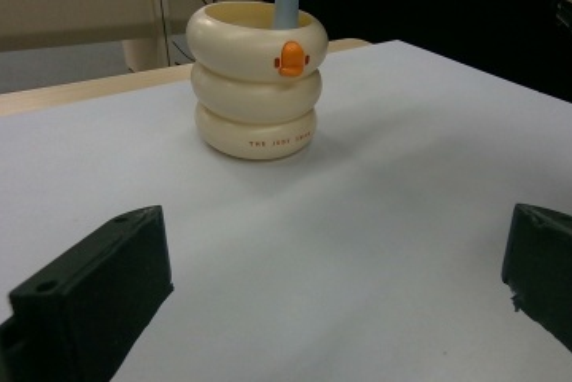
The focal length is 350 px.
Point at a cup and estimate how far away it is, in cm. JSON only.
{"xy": [255, 74], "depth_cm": 23.2}
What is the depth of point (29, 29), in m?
1.313
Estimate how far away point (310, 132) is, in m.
0.287
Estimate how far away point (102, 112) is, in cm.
31.7
